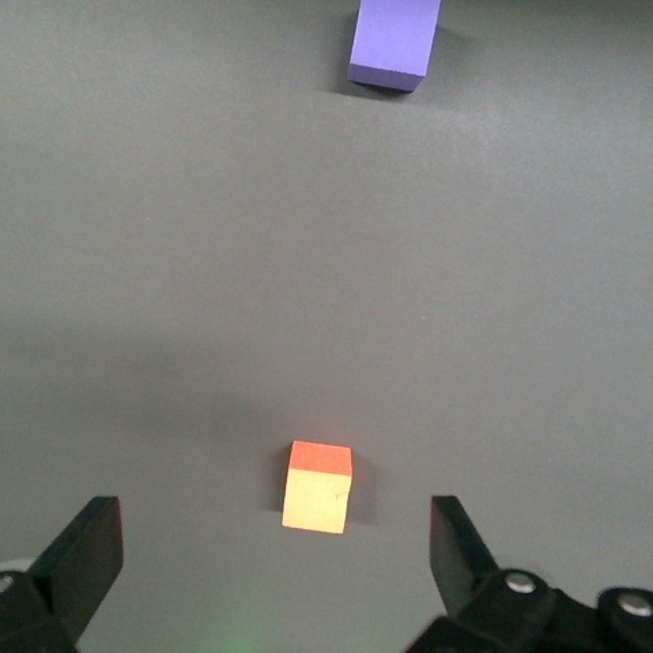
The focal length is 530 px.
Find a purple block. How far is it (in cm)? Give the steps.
Location: (396, 40)
Edges: (354, 33), (431, 48)
Size in the image = sqrt((431 - 354)^2 + (48 - 33)^2) = 78 px
Real size: about 6.1 cm
Depth = focal length * real size / size in the image = 530 * 6.1 / 78 = 41.4 cm
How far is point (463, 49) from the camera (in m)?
0.459
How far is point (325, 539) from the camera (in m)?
0.572
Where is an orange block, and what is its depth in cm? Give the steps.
Location: (317, 489)
Edges: (311, 531), (324, 443)
Size in the image = sqrt((324 - 311)^2 + (531 - 443)^2) = 89 px
Real size: about 8.5 cm
Depth = focal length * real size / size in the image = 530 * 8.5 / 89 = 50.6 cm
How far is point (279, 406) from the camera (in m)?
0.541
